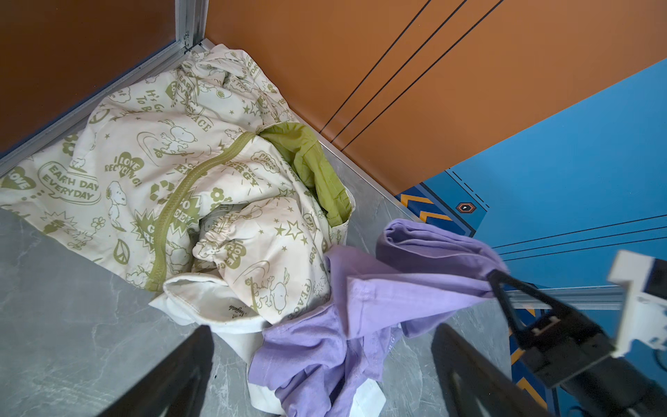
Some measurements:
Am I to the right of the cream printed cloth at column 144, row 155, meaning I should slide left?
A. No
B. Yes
B
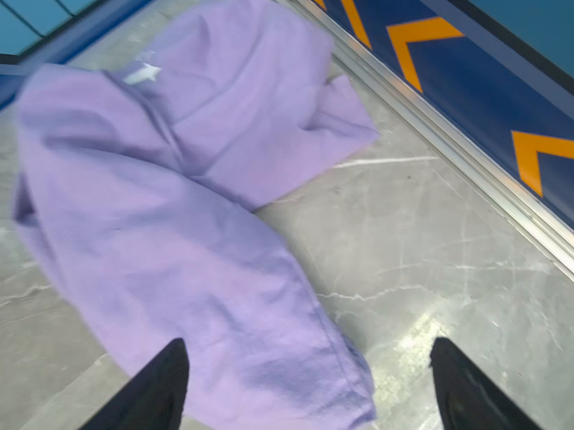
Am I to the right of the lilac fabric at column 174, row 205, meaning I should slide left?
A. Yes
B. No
A
